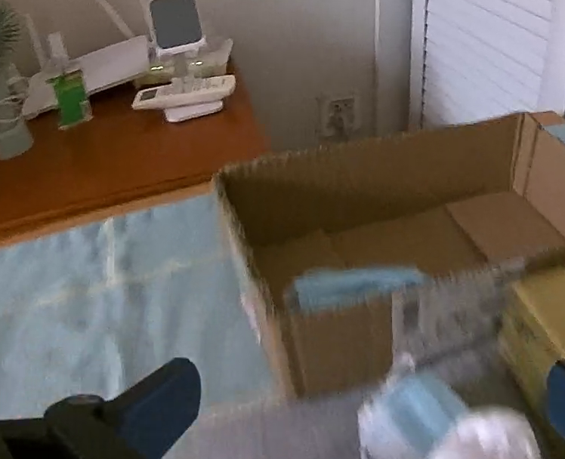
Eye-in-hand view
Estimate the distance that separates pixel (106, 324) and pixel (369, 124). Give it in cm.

I'd say 83.5 cm.

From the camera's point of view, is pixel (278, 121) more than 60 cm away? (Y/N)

Y.

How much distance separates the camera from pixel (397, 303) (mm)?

The camera is 258 mm from pixel (397, 303).

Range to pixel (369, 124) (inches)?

I'd estimate 42.9 in.

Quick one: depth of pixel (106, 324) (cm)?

Around 35.3 cm.

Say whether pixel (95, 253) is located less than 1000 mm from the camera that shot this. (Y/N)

Y.

